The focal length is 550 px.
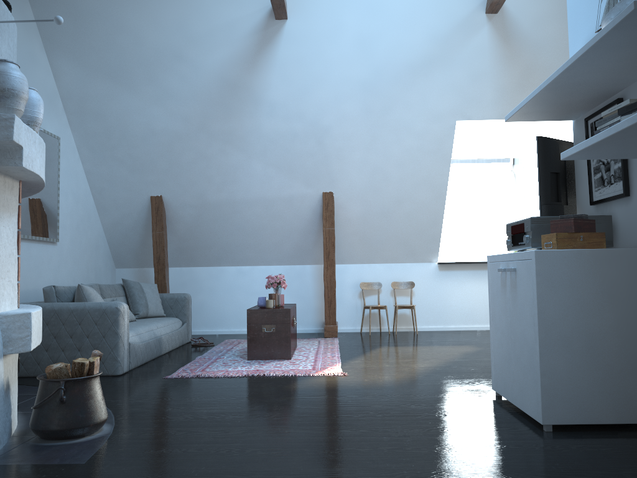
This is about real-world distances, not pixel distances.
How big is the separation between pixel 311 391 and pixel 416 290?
13.7 ft

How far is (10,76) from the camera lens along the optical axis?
2632 mm

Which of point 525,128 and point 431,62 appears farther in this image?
point 525,128

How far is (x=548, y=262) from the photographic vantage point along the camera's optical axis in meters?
2.84

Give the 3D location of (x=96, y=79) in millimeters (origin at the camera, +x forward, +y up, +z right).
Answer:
(6197, 1786, -2491)

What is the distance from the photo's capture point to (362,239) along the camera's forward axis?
7535 millimetres

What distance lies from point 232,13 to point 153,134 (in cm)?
176

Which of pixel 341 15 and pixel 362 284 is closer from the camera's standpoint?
pixel 341 15

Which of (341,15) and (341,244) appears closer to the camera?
(341,15)

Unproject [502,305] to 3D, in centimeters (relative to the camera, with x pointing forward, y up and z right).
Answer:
(339, -41, 113)

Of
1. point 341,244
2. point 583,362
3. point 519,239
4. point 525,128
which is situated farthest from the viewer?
point 341,244

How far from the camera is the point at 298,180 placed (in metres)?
6.98

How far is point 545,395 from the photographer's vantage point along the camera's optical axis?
280cm

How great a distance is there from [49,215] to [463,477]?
5.27 meters

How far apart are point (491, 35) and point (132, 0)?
3.77 m

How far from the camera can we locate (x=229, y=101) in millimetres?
6344

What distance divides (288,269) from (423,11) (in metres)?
3.80

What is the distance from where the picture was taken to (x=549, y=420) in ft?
9.15

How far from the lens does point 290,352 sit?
5316mm

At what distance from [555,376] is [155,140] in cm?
533

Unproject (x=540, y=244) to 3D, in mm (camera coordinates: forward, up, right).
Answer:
(3236, -35, 1301)

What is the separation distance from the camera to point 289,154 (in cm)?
675

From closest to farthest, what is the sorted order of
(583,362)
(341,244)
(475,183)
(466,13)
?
1. (583,362)
2. (466,13)
3. (341,244)
4. (475,183)
